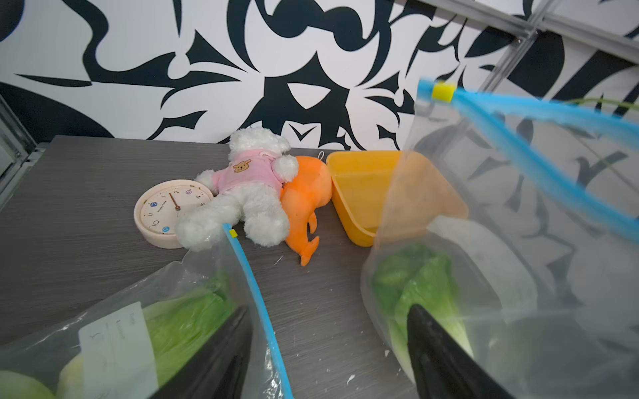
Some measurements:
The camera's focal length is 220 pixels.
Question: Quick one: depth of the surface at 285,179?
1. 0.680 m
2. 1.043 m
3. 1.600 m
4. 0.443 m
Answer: 4

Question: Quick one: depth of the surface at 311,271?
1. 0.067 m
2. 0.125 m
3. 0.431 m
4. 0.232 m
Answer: 3

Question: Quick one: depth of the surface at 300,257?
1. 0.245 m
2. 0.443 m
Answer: 2

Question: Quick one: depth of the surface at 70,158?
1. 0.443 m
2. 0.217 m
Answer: 1

